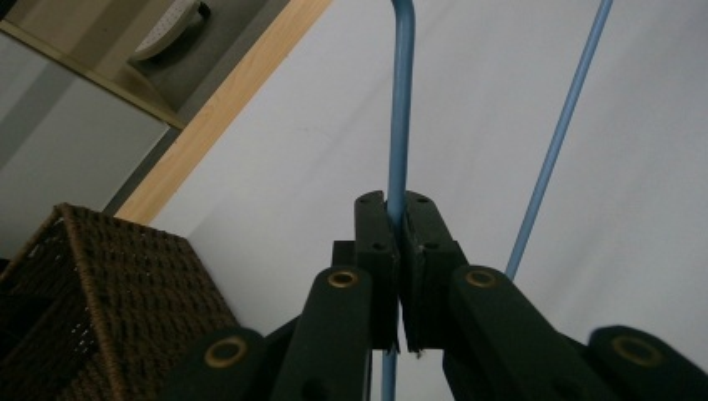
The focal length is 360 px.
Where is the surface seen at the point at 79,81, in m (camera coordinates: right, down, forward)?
(-0.855, -0.371, 1.115)

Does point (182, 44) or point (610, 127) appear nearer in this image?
point (610, 127)

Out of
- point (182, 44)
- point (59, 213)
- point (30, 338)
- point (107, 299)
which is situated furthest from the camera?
point (182, 44)

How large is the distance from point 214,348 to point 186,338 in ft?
0.753

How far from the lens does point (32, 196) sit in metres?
1.177

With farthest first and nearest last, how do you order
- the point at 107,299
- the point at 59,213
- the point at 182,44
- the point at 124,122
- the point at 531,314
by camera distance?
the point at 182,44 > the point at 124,122 > the point at 59,213 > the point at 107,299 > the point at 531,314

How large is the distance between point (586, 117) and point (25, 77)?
137.4cm

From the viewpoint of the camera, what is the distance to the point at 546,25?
0.283 m

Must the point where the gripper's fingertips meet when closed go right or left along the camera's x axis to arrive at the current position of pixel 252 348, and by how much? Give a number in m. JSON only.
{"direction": "left", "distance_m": 0.026}

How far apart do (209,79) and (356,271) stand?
5.286ft

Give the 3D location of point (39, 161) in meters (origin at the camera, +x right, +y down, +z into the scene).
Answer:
(-1.002, -0.125, 1.142)

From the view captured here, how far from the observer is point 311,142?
1.147ft

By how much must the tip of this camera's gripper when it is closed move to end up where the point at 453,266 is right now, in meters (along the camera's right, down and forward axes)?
(0.012, 0.007, -0.036)

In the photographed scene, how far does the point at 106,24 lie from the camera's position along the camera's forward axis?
43.72 inches

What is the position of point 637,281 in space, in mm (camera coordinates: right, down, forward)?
(163, 47, 208)

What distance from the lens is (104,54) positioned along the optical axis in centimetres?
115.0

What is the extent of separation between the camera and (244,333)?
0.060 meters

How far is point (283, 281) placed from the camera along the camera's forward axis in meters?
0.314

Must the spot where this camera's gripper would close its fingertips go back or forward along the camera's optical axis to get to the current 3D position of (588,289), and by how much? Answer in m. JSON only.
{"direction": "forward", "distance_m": 0.103}

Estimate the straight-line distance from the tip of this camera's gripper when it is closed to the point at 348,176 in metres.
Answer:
0.209

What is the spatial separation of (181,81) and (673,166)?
1.732 m

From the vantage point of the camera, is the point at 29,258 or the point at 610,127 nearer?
the point at 610,127

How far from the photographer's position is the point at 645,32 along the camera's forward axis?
0.818 ft

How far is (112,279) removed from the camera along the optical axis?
0.249 meters

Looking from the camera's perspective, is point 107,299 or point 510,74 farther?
point 510,74

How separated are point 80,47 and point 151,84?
0.574 m

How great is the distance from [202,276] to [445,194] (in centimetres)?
23.1
